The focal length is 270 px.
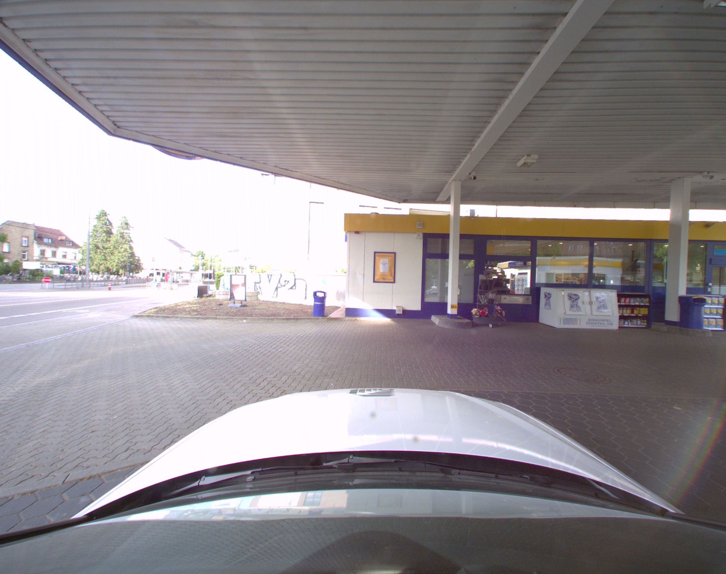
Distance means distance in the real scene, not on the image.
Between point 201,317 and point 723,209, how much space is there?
20.2 m

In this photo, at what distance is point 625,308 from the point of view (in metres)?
8.62

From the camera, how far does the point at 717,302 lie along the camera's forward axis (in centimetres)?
850

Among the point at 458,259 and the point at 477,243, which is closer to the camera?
the point at 458,259

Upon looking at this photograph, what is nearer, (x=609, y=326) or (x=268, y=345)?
(x=268, y=345)

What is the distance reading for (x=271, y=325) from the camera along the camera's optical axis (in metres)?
8.64

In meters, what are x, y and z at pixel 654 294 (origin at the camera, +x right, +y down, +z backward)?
(9.60, 0.32, -9.09)

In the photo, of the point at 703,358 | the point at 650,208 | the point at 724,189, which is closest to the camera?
the point at 703,358

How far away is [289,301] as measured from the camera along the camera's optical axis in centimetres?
1677

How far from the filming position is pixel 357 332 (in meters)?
7.28

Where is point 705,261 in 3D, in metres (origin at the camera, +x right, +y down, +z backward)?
(11.22, -0.78, -9.02)

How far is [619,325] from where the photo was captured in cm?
862

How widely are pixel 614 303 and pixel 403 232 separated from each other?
267 inches

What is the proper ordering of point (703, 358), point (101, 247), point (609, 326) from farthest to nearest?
point (101, 247), point (609, 326), point (703, 358)

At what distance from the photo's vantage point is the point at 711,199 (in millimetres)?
10109

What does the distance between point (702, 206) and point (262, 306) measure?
18.6 metres

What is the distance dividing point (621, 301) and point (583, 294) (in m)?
1.57

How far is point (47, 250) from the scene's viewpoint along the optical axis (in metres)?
64.3

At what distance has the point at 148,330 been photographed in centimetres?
845

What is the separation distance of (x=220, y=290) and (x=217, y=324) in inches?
587

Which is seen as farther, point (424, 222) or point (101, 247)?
point (101, 247)

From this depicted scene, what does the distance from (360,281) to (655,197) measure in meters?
11.3

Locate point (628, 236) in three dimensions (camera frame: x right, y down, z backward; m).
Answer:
(8.61, -1.59, -8.99)
